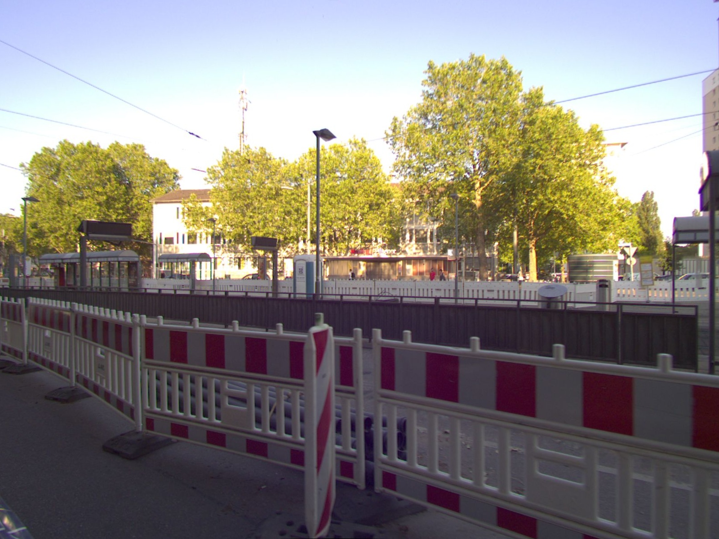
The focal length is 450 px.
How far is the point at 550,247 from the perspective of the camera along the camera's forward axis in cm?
6072

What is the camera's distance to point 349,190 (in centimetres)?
5494

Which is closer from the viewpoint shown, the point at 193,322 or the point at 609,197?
the point at 193,322

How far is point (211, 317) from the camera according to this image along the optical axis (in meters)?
11.5

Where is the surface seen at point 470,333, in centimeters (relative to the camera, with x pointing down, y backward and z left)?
(108, -790, -192)

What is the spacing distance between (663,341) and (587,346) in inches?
37.6

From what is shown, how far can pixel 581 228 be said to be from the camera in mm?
38133

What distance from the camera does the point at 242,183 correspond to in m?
49.4

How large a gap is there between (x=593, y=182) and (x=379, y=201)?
2216 cm

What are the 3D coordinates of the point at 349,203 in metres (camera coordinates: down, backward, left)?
(-7.64, -53.07, 1.19)

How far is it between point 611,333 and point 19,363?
9.31 m

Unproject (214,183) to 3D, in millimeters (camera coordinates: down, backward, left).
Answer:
(-10262, -53970, 17770)

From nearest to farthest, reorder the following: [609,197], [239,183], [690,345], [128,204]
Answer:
[690,345], [609,197], [239,183], [128,204]

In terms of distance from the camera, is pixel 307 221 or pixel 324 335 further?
pixel 307 221

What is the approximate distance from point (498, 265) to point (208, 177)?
3873 cm

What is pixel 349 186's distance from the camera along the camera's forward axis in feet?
165

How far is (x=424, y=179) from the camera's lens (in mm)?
35940

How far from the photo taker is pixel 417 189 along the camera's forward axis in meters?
37.7

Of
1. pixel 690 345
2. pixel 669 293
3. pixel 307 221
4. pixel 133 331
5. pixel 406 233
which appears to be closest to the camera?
pixel 690 345

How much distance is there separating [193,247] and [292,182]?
22255 mm

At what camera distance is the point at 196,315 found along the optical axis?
1183cm

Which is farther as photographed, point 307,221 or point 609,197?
point 307,221

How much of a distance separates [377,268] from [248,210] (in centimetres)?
1712
